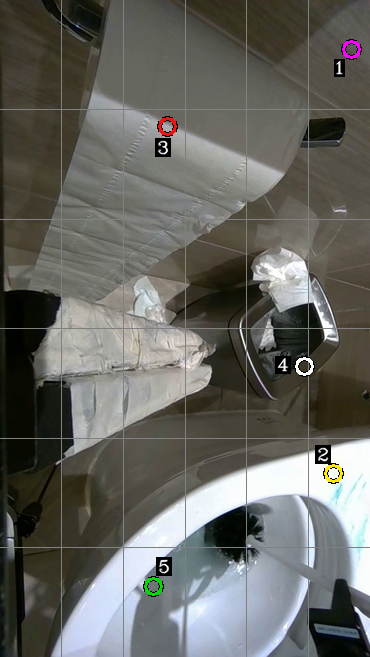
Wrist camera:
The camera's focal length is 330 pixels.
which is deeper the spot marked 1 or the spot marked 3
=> the spot marked 1
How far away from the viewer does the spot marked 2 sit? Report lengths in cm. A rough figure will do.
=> about 47 cm
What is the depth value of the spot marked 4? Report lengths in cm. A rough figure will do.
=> about 63 cm
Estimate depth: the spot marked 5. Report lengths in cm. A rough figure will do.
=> about 49 cm
